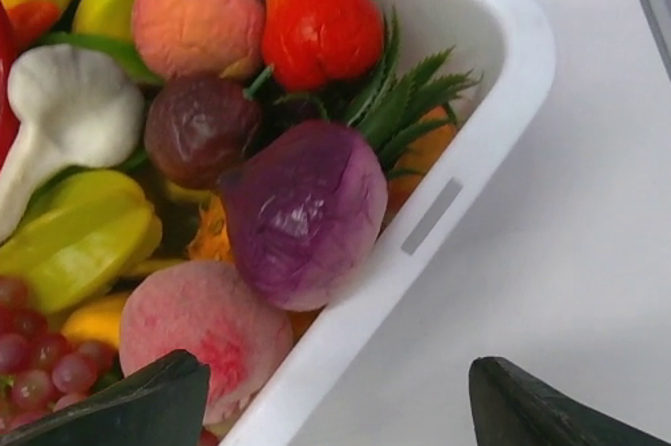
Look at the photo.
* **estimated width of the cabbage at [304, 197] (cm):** 6.4
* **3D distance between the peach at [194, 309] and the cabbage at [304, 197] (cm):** 6.2
